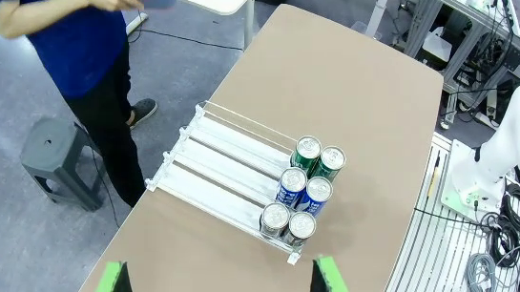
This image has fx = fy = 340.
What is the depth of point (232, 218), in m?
0.754
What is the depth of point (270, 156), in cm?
81.7
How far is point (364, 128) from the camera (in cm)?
85.0
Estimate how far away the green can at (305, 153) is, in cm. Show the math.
True size: about 5.0 cm
Opposite edges: (295, 149), (318, 159)
Size in pixels = sqrt((318 - 295)^2 + (159 - 149)^2) = 25 px
Depth = focal length * true size / size in pixels = 340 * 5.0 / 25 = 68.0 cm
